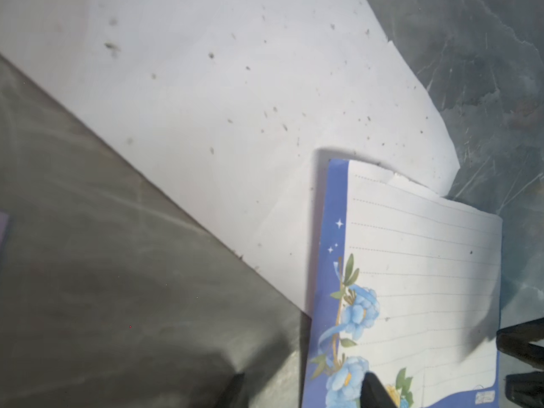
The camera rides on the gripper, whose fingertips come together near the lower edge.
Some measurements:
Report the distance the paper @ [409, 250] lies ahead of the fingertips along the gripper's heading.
about 6.5 centimetres

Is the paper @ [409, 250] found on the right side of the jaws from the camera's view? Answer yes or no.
yes

